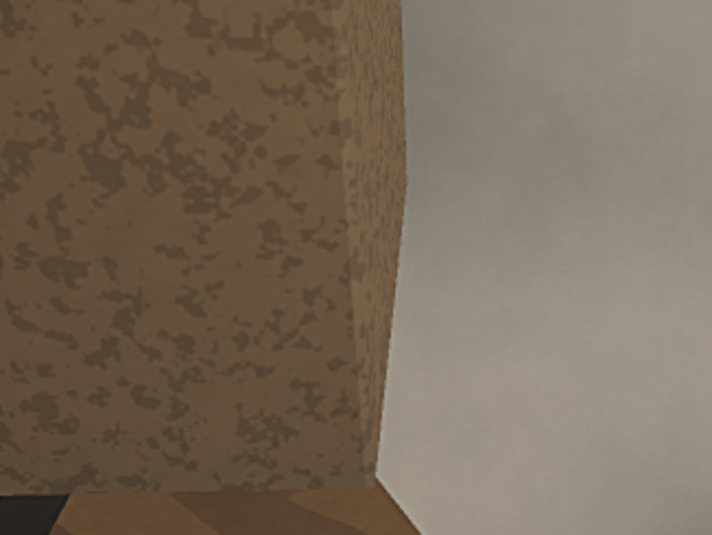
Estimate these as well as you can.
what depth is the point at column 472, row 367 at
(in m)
The depth is 0.174 metres.

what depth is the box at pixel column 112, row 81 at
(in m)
The depth is 0.068 metres.

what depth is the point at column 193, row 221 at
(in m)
The depth is 0.075 metres.

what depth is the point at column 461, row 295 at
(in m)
The depth is 0.164 metres.

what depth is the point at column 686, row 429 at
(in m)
The depth is 0.178 metres.

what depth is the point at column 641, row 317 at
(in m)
The depth is 0.163 metres.

